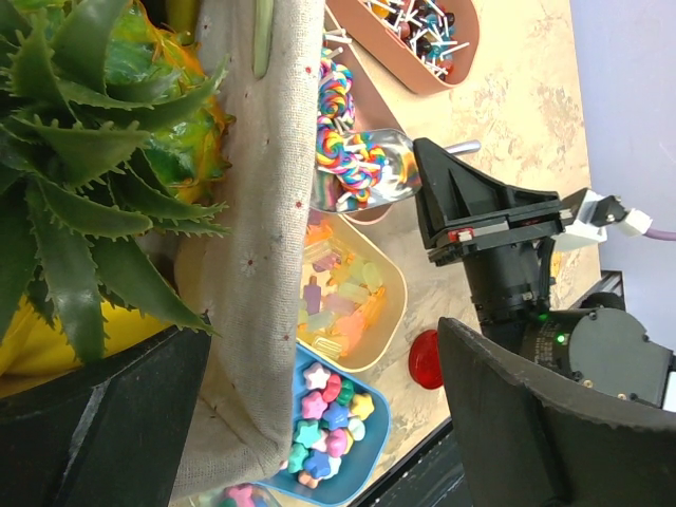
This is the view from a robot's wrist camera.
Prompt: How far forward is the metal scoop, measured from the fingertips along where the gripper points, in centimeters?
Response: about 17.7 centimetres

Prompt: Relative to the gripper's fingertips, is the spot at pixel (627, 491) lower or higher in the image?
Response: lower

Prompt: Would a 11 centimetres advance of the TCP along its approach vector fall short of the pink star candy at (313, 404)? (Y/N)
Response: N

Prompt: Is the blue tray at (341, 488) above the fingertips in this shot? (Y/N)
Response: N

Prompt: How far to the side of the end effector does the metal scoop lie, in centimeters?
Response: right by 5.2 centimetres

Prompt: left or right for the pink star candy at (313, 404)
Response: left

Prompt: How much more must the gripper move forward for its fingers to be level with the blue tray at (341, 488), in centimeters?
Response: about 0.6 centimetres

